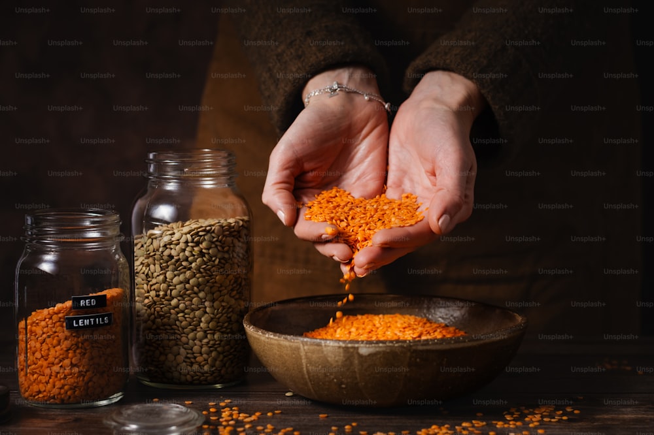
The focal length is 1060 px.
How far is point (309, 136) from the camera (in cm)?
84.4
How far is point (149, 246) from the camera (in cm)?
76.1
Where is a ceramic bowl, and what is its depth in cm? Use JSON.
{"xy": [386, 356], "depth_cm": 68.0}
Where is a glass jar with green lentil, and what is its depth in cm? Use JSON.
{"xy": [190, 271], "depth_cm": 75.2}
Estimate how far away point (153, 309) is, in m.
0.762
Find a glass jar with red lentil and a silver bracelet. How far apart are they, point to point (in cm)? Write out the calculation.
Glass jar with red lentil: at (73, 309), depth ≈ 70.9 cm
Silver bracelet: at (345, 89), depth ≈ 89.4 cm
Offset across the image ≈ 25.1 cm
Depth offset = 89.4 − 70.9 = 18.5 cm
Distance = √(offset across the image² + depth offset²) = √(25.1² + 18.5²) = 31.2 cm
